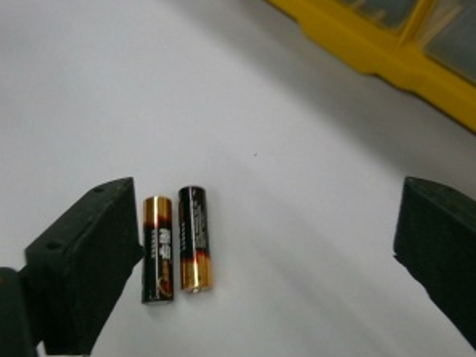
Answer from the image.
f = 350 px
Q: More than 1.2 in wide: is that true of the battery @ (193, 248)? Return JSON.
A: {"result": false}
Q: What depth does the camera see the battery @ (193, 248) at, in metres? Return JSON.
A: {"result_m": 0.16}
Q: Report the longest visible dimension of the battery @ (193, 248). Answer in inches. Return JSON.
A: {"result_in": 2}
